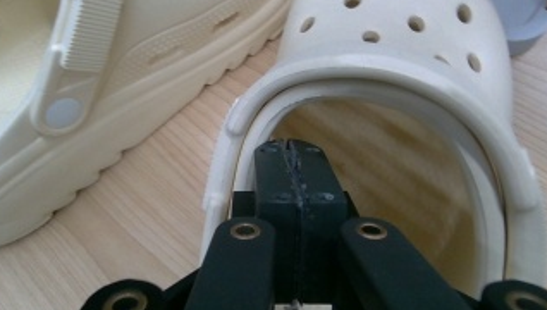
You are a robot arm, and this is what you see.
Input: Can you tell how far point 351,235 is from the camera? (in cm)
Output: 7.2
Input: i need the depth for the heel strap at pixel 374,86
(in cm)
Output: 9.4
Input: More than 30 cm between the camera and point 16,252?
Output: nope
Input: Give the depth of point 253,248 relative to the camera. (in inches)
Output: 2.6
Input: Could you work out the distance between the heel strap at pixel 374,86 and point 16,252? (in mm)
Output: 195
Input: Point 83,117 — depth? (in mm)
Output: 162
